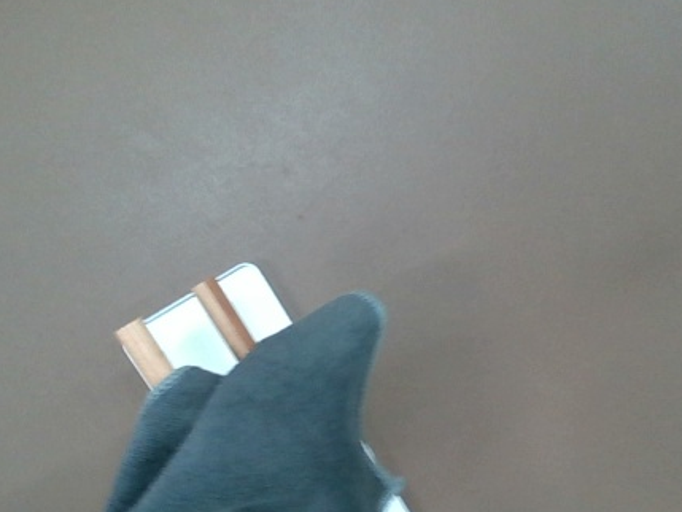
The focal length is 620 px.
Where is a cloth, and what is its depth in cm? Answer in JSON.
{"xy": [248, 466], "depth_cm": 28.8}
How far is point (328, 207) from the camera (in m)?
0.432
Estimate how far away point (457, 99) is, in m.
0.437
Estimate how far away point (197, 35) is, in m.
0.405
